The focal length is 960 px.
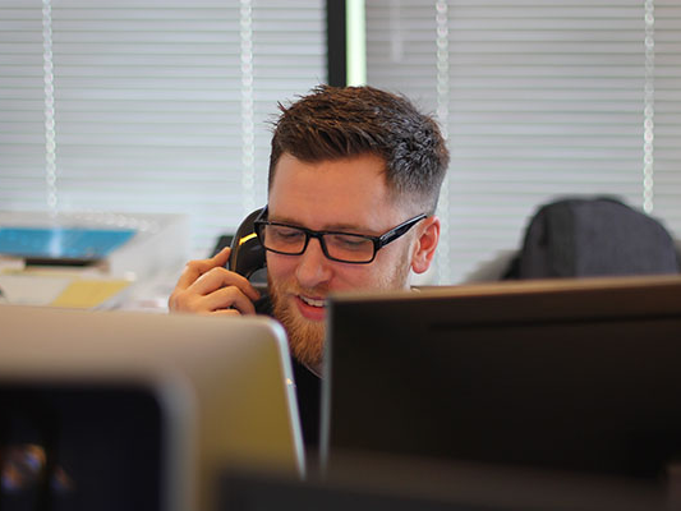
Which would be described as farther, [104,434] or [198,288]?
[198,288]

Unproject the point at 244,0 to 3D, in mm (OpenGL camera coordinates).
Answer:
(-304, 808, -3061)

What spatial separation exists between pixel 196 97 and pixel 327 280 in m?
1.72

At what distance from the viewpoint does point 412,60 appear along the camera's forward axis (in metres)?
3.10

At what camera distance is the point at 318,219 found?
155 centimetres

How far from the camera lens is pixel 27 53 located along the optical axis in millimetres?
3163

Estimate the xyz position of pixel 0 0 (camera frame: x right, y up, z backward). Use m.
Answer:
(-1.11, 0.83, -3.15)

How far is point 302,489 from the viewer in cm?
52

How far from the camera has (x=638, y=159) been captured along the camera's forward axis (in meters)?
3.08

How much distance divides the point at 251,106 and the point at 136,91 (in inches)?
14.9

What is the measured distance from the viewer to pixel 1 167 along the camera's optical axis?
3.22 metres

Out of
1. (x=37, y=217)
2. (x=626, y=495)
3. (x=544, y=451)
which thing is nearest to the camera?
(x=626, y=495)

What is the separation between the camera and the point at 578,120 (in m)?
3.07

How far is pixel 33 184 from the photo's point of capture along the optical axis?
3230 millimetres

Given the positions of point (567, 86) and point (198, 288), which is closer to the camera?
point (198, 288)

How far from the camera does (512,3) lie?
3.05 metres

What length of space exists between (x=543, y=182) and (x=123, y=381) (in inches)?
105

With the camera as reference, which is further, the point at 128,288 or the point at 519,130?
the point at 519,130

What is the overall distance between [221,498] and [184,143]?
8.89ft

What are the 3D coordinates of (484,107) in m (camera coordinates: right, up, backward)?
(0.46, 0.47, -3.10)

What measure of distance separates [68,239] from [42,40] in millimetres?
824

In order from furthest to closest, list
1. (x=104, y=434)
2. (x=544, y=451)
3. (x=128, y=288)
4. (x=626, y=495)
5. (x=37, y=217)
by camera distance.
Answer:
(x=37, y=217)
(x=128, y=288)
(x=544, y=451)
(x=104, y=434)
(x=626, y=495)

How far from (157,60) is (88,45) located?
235mm
